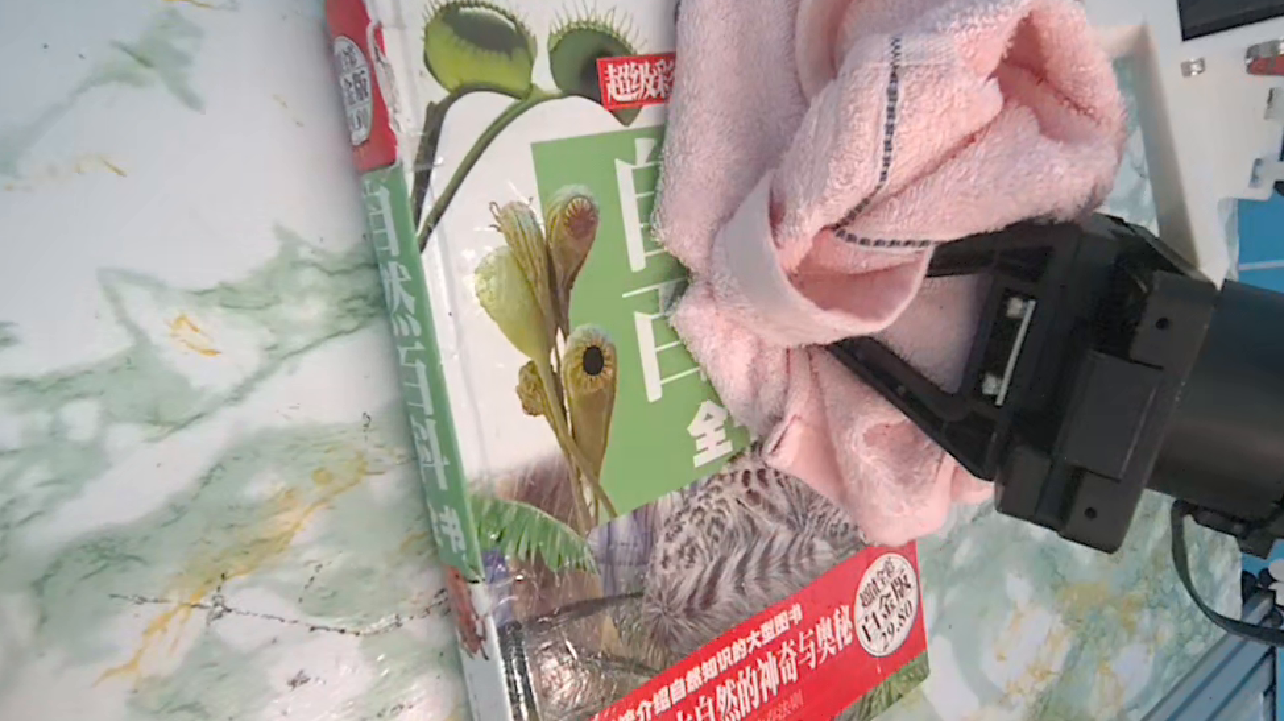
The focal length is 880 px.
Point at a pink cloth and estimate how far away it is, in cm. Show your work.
Pixel: (901, 110)
Endpoints: (666, 141), (1109, 185)
Size in pixels = √((1109 - 666)² + (185 - 141)²) = 445 px
True size ≈ 11.5 cm
Depth = focal length × true size / size in pixels = 880 × 11.5 / 445 = 22.7 cm
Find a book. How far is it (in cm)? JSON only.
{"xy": [690, 630], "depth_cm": 27.9}
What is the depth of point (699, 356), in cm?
27.0
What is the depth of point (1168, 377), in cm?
20.9
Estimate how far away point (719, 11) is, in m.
0.250
